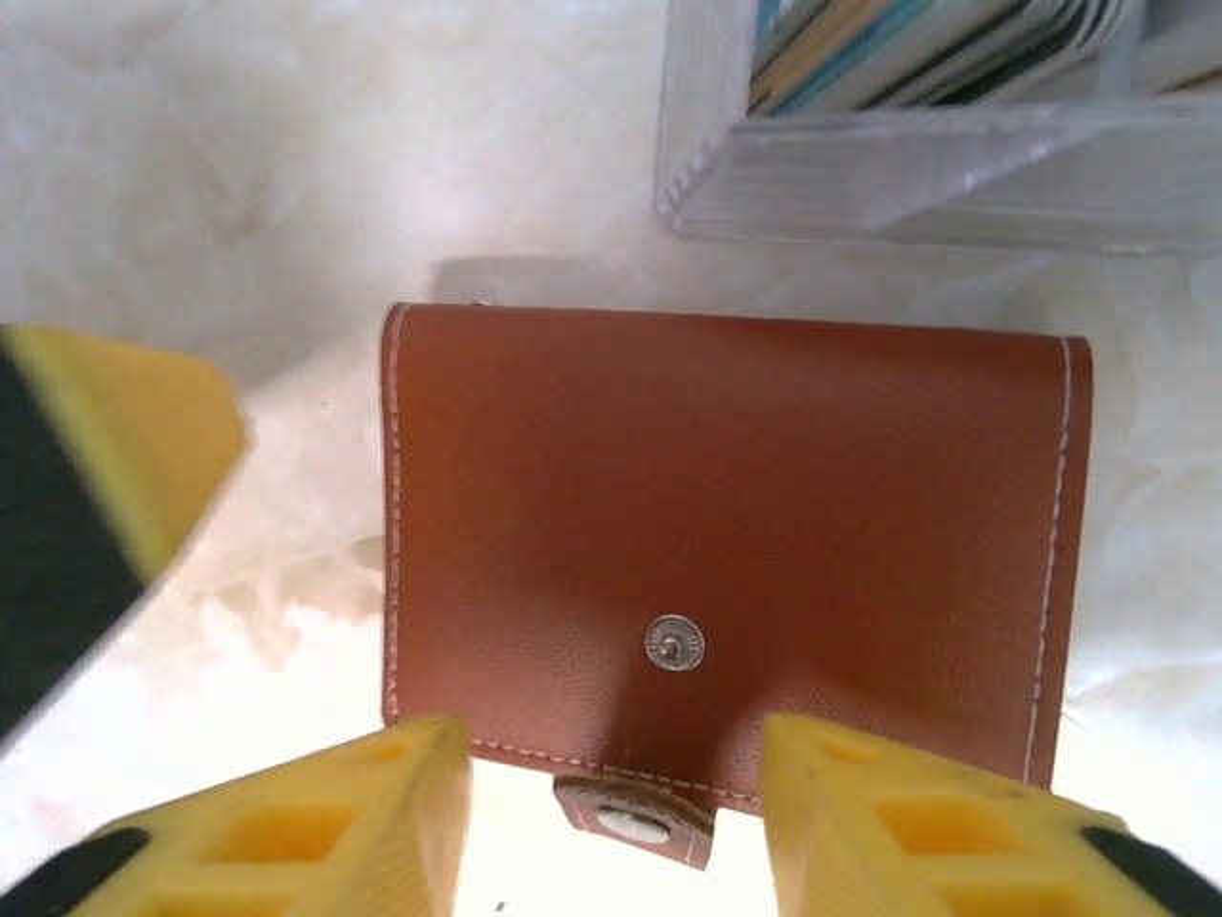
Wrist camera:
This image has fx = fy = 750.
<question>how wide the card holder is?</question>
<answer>~10.2 cm</answer>
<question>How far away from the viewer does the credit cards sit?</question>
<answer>~7.0 cm</answer>
